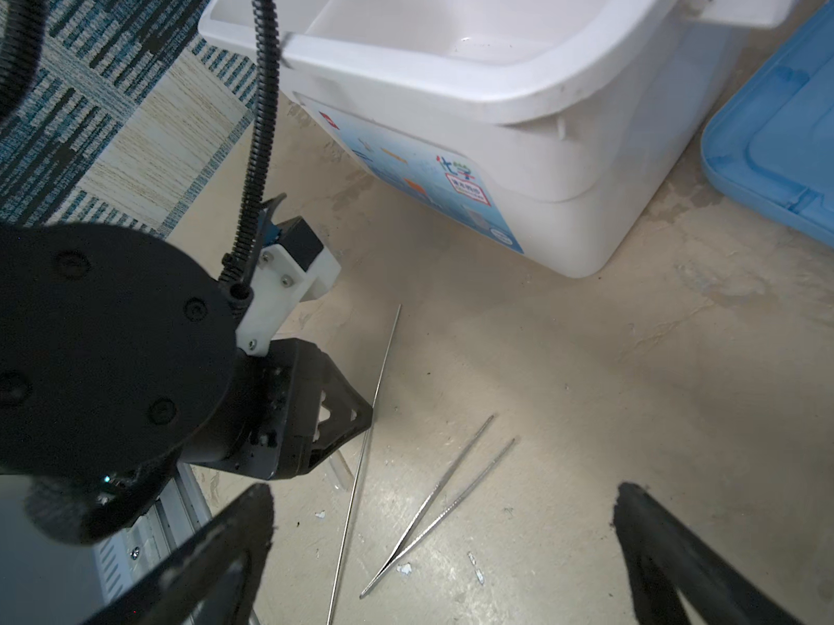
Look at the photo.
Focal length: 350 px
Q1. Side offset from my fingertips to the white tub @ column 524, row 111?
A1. Right: 25 mm.

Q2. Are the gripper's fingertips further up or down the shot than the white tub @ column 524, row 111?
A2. Down.

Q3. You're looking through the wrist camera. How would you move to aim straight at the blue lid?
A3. Right: 227 mm, then up: 74 mm.

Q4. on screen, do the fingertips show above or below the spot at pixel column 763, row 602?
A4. Above.

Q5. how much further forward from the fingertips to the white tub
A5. About 53 mm.

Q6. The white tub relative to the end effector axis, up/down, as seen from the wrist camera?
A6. Up: 89 mm.

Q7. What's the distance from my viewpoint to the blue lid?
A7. About 206 mm.

